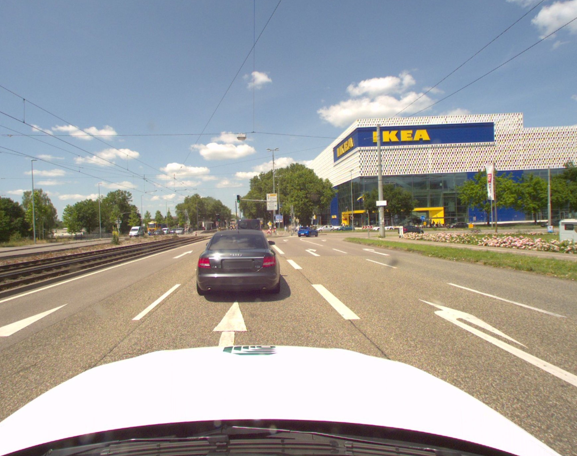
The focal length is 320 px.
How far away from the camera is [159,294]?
22.5 feet

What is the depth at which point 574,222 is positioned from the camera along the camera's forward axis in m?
30.0

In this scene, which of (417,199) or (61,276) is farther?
(417,199)

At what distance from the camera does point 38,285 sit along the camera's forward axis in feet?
24.9

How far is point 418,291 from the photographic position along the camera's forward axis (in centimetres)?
764

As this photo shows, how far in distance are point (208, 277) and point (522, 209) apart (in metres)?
101

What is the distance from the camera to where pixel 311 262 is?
1317 centimetres

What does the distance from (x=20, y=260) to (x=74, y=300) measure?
541 inches

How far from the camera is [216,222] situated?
52.2 m

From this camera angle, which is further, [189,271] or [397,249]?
[397,249]

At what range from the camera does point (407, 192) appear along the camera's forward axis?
79601mm

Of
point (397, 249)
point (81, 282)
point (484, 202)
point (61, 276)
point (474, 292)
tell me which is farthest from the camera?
point (484, 202)

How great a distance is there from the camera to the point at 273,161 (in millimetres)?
53950

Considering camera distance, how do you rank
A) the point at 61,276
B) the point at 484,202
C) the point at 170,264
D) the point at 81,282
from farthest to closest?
the point at 484,202, the point at 170,264, the point at 61,276, the point at 81,282

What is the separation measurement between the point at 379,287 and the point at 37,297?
7.84 metres

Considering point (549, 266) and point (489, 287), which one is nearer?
point (489, 287)

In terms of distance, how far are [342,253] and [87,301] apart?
13.1 meters

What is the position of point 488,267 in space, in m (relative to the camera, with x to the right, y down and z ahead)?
(6.53, 1.29, 11.82)

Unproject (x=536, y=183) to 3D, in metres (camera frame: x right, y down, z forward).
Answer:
(57.89, -10.53, 85.55)

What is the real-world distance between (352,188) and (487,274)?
57613 mm

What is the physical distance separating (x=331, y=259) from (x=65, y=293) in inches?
397

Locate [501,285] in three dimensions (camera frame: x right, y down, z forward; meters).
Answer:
(4.96, 1.34, 8.49)

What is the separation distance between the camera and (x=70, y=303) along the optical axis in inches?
238
